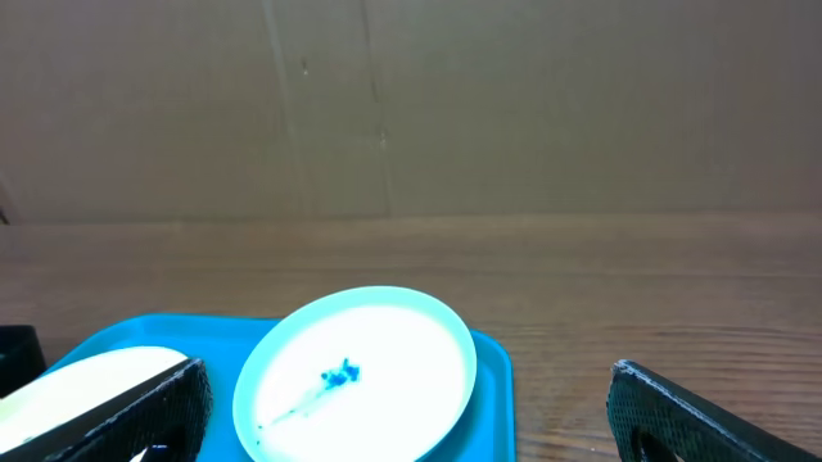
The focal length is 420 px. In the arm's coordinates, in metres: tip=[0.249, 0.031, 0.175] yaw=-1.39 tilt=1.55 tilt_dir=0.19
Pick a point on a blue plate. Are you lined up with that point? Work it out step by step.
Blue plate: pixel (218, 339)
Going straight down, the gripper lands: below the image
Offset right in the image ~ -0.212 m
Offset up in the image ~ 0.253 m
Image right, in the arm's axes = (cos(yaw), sin(yaw)) = (cos(-1.39), sin(-1.39)) = (0.180, -0.984)
Image up, in the arm's axes = (-sin(yaw), cos(yaw)) = (0.984, 0.180)
Move = offset right * image right + offset up * image up = -0.212 * (0.180, -0.984) + 0.253 * (0.984, 0.180) = (0.211, 0.254) m
Goal = tip + move = (0.249, 0.031) + (0.211, 0.254) = (0.460, 0.285) m
Length of the move = sqrt(0.211**2 + 0.254**2) = 0.330 m
Lined up (within 0.02 m)? 0.330 >= 0.02, so no
